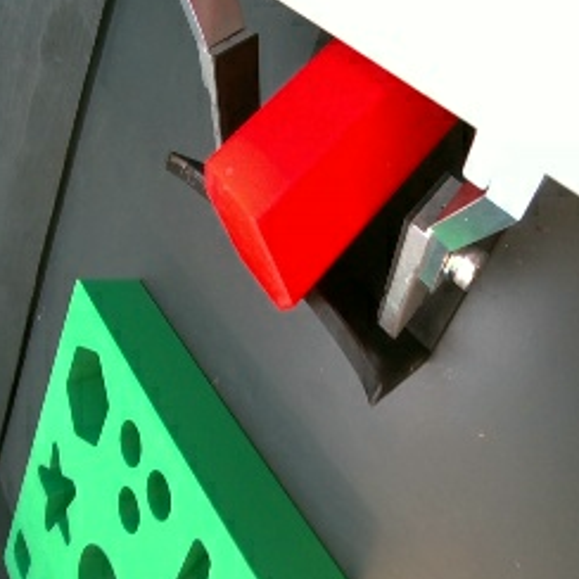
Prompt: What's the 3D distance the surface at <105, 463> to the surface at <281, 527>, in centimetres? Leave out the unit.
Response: 12.2

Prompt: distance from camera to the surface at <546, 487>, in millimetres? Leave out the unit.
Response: 154

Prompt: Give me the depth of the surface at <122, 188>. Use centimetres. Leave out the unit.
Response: 30.8

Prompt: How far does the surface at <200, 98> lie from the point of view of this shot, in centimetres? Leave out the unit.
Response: 25.9

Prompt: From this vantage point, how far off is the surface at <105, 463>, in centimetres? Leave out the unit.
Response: 23.8

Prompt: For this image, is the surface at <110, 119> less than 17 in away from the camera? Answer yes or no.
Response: Yes

